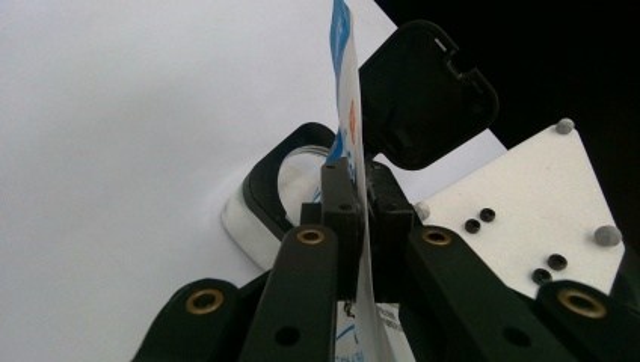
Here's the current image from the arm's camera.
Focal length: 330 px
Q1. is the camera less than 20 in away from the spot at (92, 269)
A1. Yep.

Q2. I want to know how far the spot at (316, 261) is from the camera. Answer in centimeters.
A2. 6.7 cm.

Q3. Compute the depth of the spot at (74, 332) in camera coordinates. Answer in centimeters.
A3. 18.3 cm.

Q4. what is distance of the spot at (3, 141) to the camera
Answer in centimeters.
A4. 19.9 cm.

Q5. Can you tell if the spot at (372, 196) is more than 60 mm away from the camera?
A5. Yep.

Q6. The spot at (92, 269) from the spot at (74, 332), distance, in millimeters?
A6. 35 mm.

